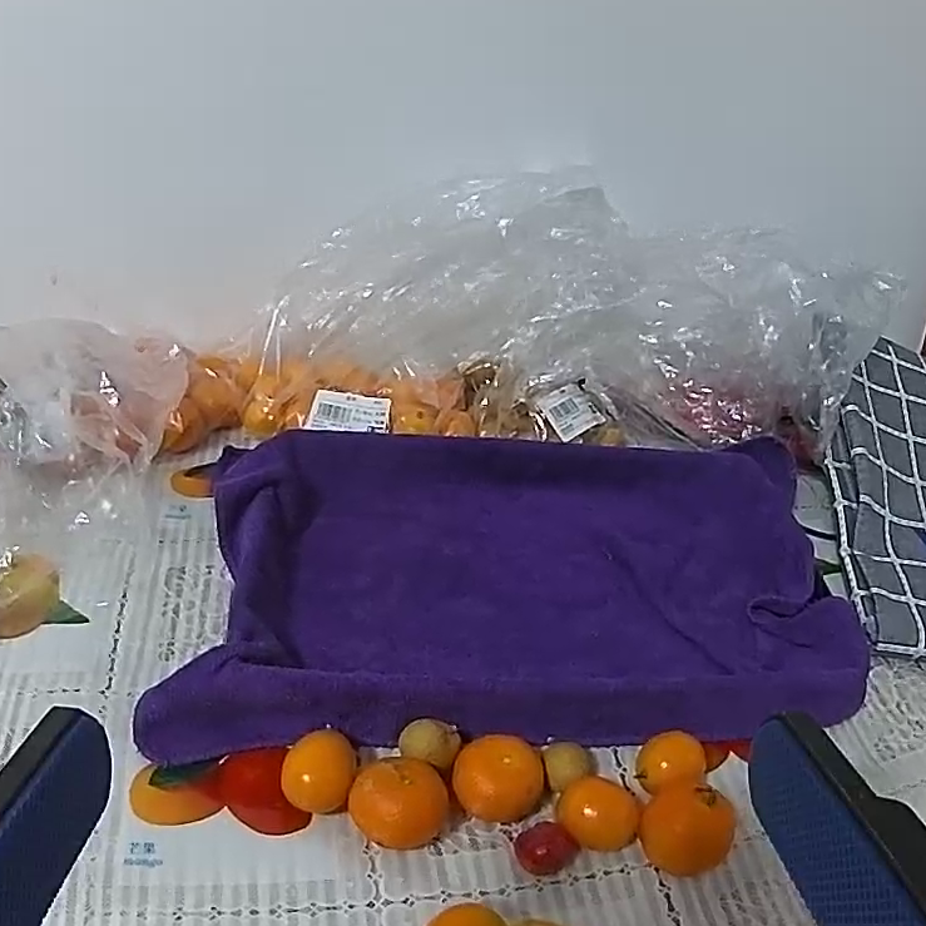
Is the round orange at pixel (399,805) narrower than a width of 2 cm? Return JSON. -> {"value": false}
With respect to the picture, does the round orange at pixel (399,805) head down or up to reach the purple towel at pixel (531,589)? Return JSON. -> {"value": "up"}
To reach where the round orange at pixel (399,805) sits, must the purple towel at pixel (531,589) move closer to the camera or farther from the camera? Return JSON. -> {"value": "closer"}
